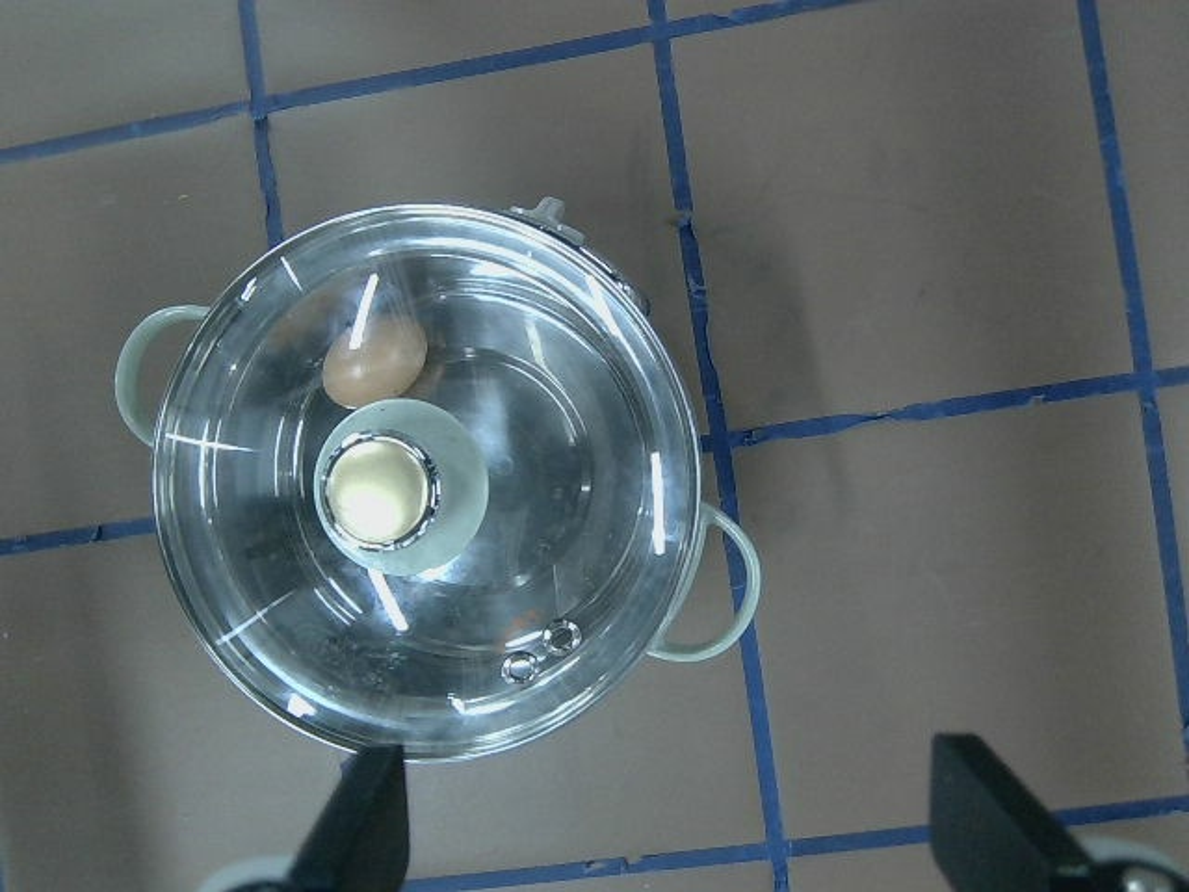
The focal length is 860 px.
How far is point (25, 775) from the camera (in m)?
0.528
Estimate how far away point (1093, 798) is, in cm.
47.5
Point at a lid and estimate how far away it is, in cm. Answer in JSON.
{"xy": [428, 469], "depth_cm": 30.9}
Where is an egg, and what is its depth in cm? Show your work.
Position in the image: (374, 363)
Edges: (324, 374), (426, 345)
Apparent size = √((426 − 324)² + (374 − 345)²) = 106 px
Real size ≈ 5.2 cm
Depth = focal length × real size ÷ apparent size = 860 × 5.2 ÷ 106 = 42.2 cm
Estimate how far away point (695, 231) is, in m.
0.490
